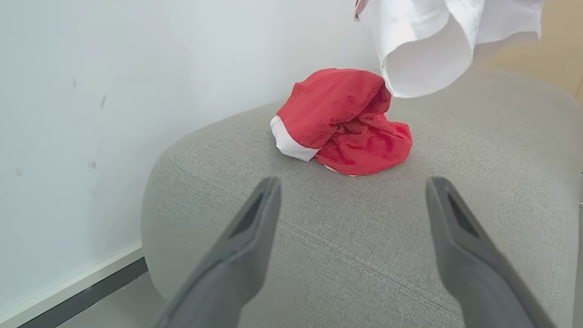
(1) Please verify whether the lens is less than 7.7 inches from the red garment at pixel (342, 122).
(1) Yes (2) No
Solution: 2
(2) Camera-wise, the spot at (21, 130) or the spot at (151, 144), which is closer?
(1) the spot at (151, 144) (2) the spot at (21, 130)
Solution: 2
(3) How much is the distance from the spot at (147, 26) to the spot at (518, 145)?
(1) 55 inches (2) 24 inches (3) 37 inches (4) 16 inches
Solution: 2
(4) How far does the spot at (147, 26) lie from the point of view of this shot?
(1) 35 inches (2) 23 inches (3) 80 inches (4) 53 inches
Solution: 2
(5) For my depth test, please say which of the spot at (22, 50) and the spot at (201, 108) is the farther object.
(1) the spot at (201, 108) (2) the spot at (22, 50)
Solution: 1
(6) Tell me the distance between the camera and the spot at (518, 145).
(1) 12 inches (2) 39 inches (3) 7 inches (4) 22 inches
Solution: 4
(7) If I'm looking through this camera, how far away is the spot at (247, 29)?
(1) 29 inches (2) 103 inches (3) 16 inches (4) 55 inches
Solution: 1
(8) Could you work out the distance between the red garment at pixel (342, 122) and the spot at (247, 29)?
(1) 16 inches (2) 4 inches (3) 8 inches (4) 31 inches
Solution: 1
